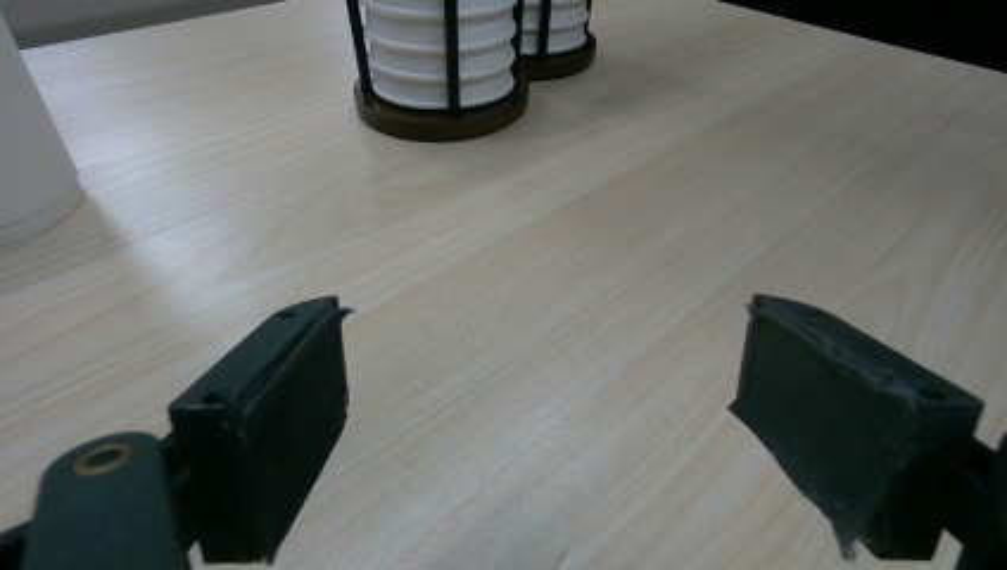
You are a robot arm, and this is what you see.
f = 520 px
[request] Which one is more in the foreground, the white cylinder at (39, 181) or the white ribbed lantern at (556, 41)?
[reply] It's the white cylinder.
